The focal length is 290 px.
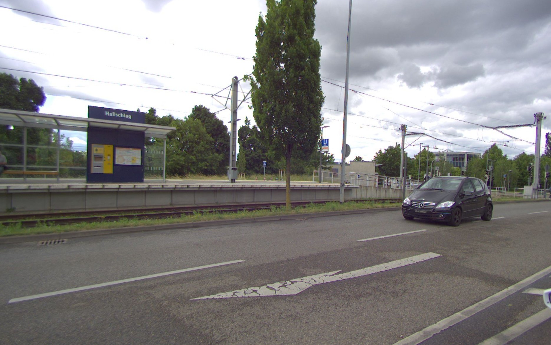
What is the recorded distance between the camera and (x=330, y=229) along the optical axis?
26.1 feet

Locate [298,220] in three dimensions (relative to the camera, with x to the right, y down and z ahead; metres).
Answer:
(0.75, 1.48, 9.38)

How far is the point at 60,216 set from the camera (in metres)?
9.79

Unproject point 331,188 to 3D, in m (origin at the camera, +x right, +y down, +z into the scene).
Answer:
(4.01, 1.07, 20.83)

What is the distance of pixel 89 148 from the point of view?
46.0 feet

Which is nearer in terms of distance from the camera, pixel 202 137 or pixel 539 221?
pixel 539 221

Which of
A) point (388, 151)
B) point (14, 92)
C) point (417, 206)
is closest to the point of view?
point (417, 206)

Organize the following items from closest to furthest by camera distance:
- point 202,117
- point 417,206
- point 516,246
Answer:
point 516,246, point 417,206, point 202,117

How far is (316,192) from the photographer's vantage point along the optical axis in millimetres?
20092

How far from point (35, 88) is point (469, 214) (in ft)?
132

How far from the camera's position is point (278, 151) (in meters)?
11.6

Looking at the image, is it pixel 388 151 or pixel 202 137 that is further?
pixel 388 151

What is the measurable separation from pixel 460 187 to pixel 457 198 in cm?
68

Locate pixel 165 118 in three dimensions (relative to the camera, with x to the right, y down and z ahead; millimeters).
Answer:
(-14215, -6671, 37664)

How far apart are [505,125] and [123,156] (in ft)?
116

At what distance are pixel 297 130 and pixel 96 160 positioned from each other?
10191mm

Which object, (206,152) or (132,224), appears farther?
(206,152)

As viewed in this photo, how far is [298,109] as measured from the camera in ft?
36.0

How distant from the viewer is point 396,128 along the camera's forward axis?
34.3m

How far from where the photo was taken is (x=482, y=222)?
32.5 feet

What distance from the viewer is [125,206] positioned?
42.7 ft

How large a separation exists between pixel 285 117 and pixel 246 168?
35663mm

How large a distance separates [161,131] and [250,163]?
30.9 metres
